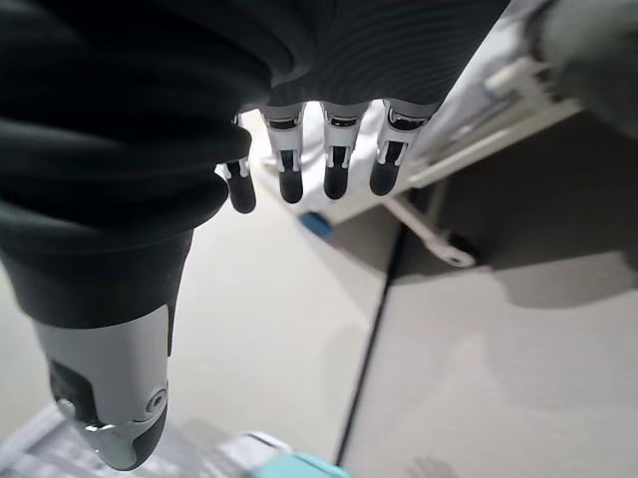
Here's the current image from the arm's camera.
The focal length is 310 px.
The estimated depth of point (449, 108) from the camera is 51.9 centimeters.
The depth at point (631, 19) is 24.2 centimeters.
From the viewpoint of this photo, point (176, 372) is 73.6 centimeters away.
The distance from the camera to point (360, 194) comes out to 83.4 centimeters.
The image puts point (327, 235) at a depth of 106.1 centimeters.
